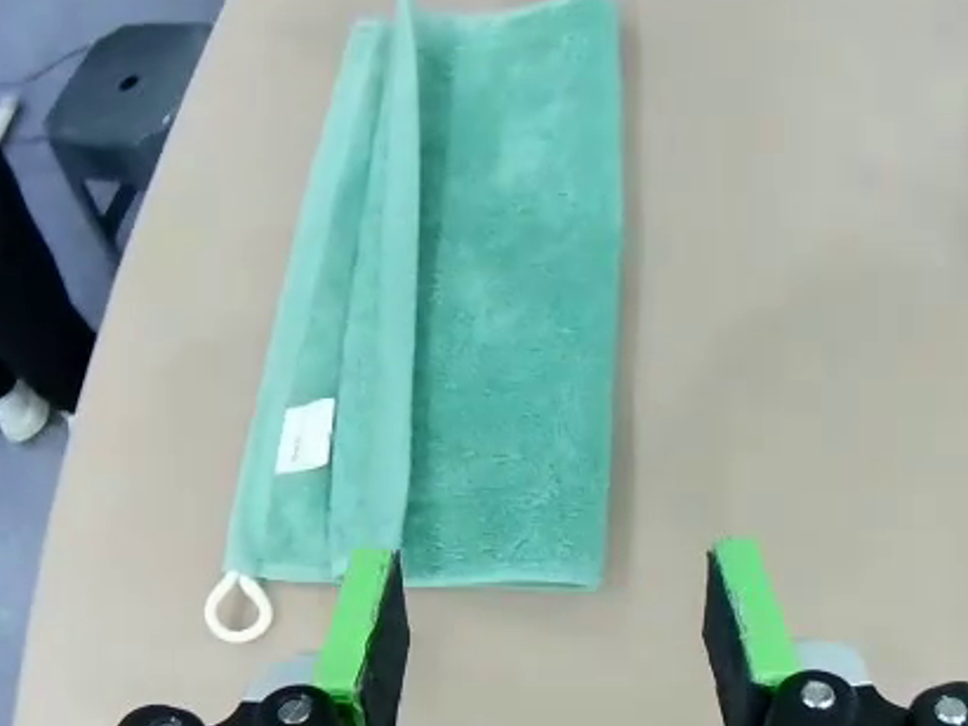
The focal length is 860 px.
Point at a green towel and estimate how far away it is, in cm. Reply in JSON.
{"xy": [441, 364], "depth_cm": 40.1}
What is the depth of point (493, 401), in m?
0.39
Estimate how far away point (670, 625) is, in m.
0.34
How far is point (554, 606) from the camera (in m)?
0.35
